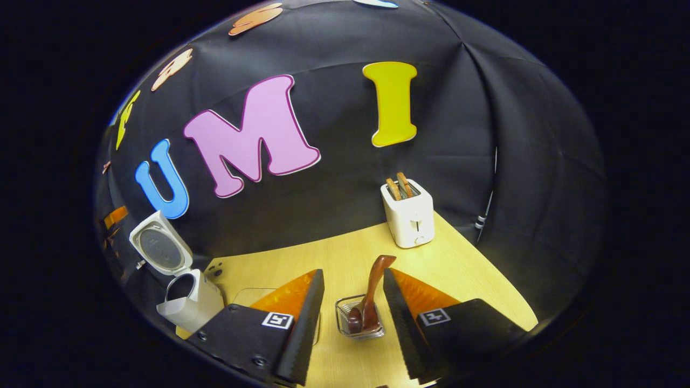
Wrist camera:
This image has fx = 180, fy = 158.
Q1. Can you tell me which is farther away, the spot at pixel (334, 191) or the holder near (359, 323)?
A1. spot at pixel (334, 191)

Q2. Distance of the bench near (458, 269) from the lens (inches)? Just the number.
A2. 13.5

Q3. The spoon near (371, 293) and the bench near (458, 269): distance (inches)? Just the number.
A3. 10.4

